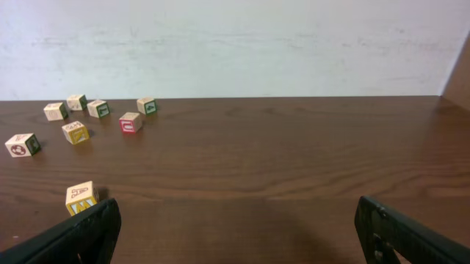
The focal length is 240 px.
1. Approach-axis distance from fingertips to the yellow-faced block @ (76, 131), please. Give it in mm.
I'd say 316 mm.
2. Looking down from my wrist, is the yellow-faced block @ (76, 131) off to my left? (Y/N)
Y
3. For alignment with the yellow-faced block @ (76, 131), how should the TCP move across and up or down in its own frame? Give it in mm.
Move 287 mm to the left and 108 mm down.
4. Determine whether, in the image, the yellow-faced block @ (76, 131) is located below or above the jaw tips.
The yellow-faced block @ (76, 131) appears above the jaw tips in the image.
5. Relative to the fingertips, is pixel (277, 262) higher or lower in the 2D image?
Pixel (277, 262) is lower in the 2D image.
